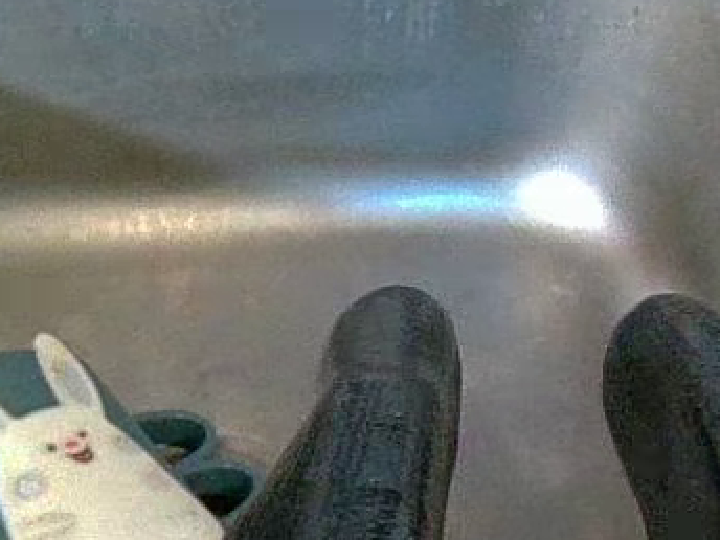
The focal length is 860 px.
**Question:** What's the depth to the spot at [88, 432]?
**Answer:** 245 mm

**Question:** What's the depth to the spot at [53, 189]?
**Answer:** 349 mm

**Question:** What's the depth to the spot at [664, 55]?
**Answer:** 284 mm

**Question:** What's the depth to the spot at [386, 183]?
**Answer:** 358 mm

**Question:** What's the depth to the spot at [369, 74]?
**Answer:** 316 mm

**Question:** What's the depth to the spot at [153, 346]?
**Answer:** 340 mm

